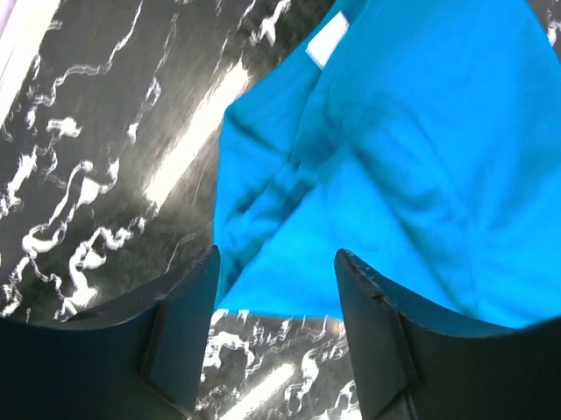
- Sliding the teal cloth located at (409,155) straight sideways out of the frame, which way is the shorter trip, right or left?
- Right
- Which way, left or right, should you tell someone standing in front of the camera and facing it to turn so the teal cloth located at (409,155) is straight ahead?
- Left
